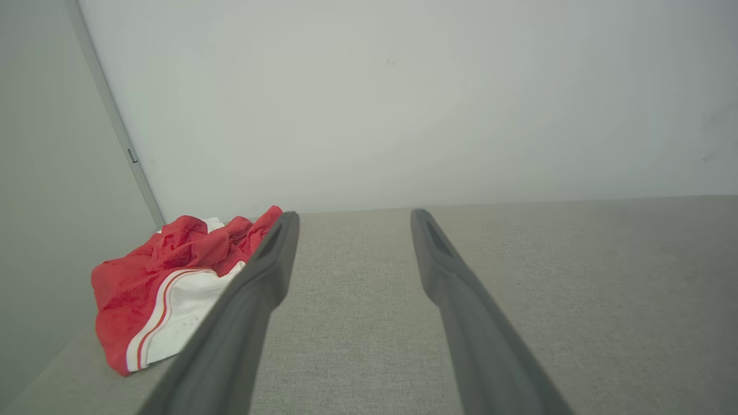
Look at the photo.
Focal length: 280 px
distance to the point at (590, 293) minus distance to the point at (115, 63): -324 millimetres
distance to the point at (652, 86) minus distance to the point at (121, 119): -95 millimetres
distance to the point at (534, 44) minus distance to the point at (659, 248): 218 millimetres
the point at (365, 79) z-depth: 602 millimetres
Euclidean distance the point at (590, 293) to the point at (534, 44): 504 millimetres
